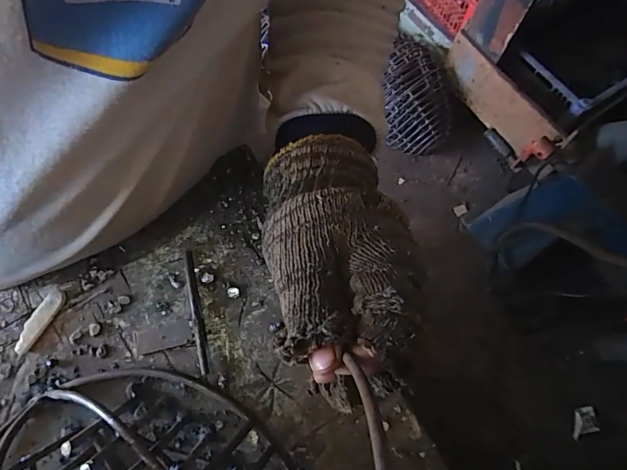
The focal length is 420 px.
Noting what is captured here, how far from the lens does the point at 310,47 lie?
0.280 m

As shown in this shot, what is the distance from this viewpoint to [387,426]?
275 millimetres

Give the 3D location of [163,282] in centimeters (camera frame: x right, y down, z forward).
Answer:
(-10.8, 3.4, 30.3)

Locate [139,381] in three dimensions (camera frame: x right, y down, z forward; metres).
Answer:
(-0.119, 0.101, 0.289)

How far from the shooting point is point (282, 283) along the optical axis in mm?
217

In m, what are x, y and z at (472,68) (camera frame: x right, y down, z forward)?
(0.419, -0.440, 1.111)

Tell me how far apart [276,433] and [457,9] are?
3.930 feet

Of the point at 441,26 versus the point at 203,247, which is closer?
the point at 203,247

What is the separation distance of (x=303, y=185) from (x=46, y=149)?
0.424 ft

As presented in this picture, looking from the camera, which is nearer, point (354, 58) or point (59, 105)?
point (59, 105)

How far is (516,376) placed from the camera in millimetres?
1295

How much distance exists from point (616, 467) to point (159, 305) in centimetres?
133.9

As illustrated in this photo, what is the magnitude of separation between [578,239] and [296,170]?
0.811 m

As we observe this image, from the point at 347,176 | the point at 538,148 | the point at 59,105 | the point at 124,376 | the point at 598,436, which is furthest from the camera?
the point at 598,436

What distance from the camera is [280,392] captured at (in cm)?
28.4

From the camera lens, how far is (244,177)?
0.313m

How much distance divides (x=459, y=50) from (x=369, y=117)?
1.024 meters

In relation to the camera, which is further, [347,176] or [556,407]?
[556,407]

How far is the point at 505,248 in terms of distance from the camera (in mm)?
1115

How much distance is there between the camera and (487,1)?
95.4cm

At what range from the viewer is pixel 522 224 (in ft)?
3.338

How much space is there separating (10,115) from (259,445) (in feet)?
0.763

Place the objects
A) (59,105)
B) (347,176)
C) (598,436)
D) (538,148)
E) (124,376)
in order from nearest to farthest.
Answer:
1. (59,105)
2. (347,176)
3. (124,376)
4. (538,148)
5. (598,436)
